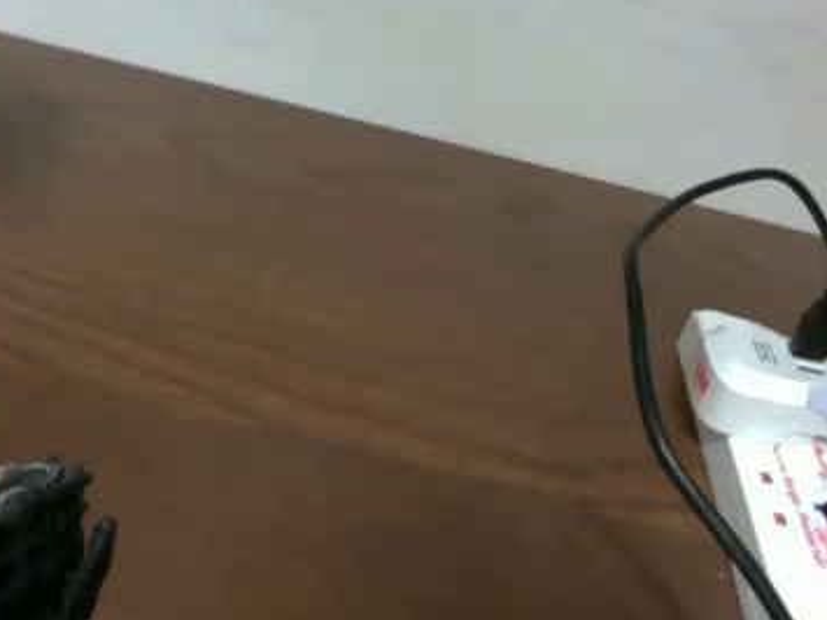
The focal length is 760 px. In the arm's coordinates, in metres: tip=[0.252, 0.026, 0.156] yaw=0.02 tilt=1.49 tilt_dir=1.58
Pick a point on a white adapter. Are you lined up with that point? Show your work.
White adapter: at (769, 399)
Spot straight below the gripper: below the image
Error right in the image ≈ 0.160 m
Error up in the image ≈ 0.190 m
Image right, in the arm's axes = (cos(yaw), sin(yaw)) = (cos(0.02), sin(0.02)) = (1.000, 0.020)
Image up, in the arm's axes = (-sin(yaw), cos(yaw)) = (-0.020, 1.000)
Move = error right × image right + error up × image up = 0.160 × (1.000, 0.020) + 0.190 × (-0.020, 1.000) = (0.156, 0.193) m
Target = tip + move = (0.252, 0.026) + (0.156, 0.193) = (0.408, 0.219) m
Length of the move = √(0.156² + 0.193²) = 0.248 m
Lined up (within 0.02 m)? 0.248 ≥ 0.02, so no
